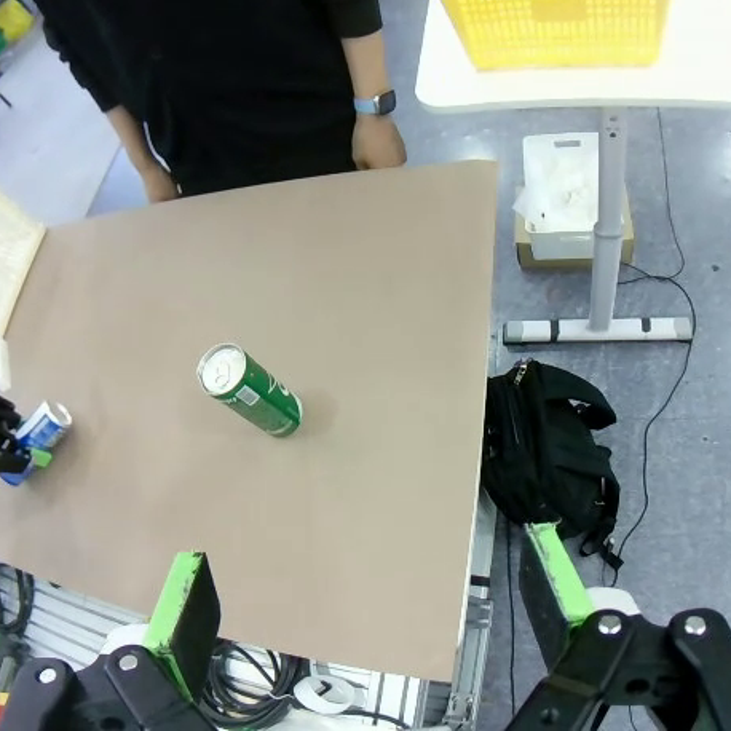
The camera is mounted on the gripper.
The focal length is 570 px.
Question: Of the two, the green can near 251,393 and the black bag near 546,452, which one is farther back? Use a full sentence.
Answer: Given the green can near 251,393 and the black bag near 546,452, the farther one from the lens is the black bag.

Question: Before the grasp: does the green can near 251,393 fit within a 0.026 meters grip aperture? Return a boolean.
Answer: False

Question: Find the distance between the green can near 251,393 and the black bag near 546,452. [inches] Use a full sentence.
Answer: As the crow flies, the green can near 251,393 to the black bag near 546,452 is 27.3 inches.

